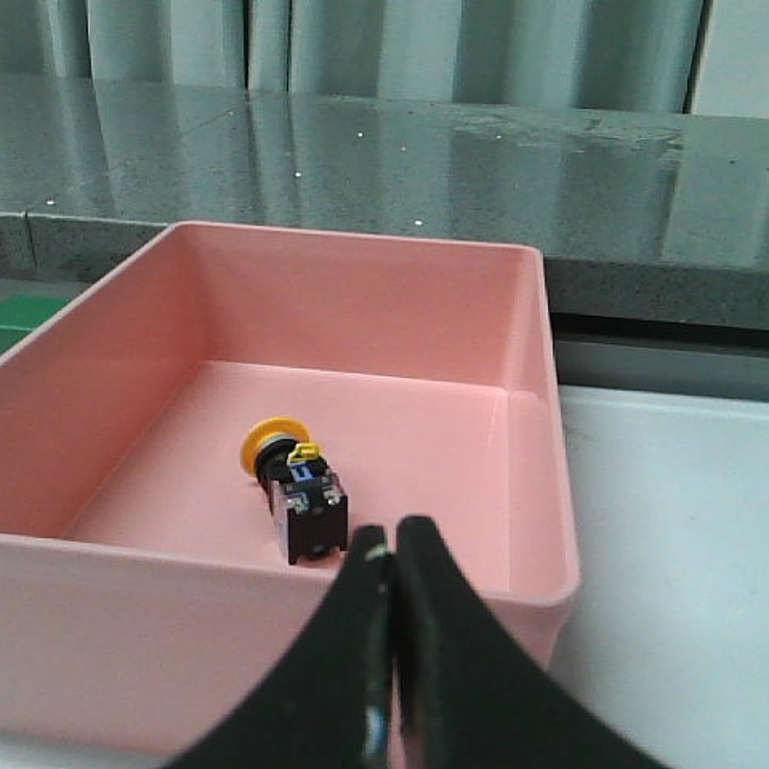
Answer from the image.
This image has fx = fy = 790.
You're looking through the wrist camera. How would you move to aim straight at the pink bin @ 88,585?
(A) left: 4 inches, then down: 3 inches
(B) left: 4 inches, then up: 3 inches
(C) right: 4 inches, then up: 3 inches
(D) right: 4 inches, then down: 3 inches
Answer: (A) left: 4 inches, then down: 3 inches
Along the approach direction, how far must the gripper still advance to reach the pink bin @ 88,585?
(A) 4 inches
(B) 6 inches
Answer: (A) 4 inches
